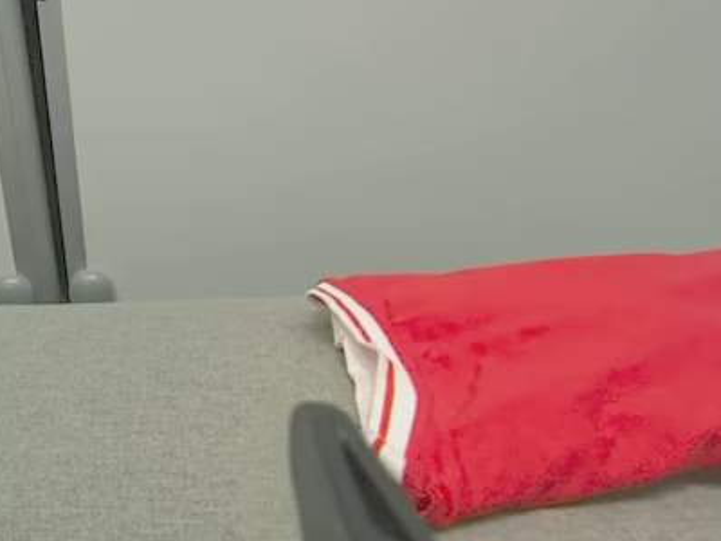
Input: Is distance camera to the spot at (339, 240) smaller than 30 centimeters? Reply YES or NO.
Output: NO
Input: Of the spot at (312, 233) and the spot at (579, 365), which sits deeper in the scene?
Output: the spot at (312, 233)
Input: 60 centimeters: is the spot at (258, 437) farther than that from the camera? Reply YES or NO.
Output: NO
